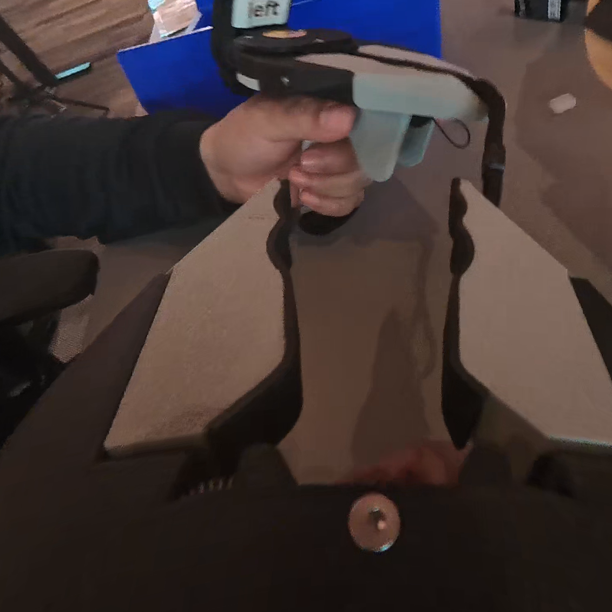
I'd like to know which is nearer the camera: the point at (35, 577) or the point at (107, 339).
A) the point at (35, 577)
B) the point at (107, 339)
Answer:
A) the point at (35, 577)
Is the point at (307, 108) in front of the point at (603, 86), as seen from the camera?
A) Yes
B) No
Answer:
A) Yes
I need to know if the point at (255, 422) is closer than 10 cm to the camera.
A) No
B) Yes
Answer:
B) Yes
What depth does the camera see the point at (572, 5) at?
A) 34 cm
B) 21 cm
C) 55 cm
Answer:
A) 34 cm
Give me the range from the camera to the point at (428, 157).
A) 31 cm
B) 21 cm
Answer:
A) 31 cm
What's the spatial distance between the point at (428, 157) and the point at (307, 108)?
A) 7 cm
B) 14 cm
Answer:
B) 14 cm
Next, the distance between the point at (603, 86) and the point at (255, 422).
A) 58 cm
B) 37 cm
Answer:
B) 37 cm
